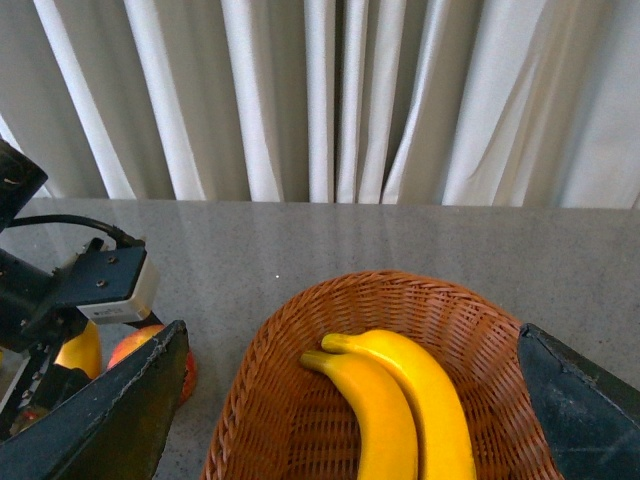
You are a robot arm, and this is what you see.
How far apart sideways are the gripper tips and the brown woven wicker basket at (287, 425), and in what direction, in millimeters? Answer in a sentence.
For the fingers to line up with the brown woven wicker basket at (287, 425), the hand should shift 34 mm left.

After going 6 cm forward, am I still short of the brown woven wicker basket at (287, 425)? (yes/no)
Yes

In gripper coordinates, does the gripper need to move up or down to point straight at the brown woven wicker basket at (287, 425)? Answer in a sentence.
To aim directly at the brown woven wicker basket at (287, 425), the end effector must shift, in its own frame, down.

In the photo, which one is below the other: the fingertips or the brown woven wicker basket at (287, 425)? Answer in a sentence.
The brown woven wicker basket at (287, 425) appears below the fingertips in the photo.

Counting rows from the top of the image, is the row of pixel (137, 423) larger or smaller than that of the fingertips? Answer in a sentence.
The row number is larger for pixel (137, 423).

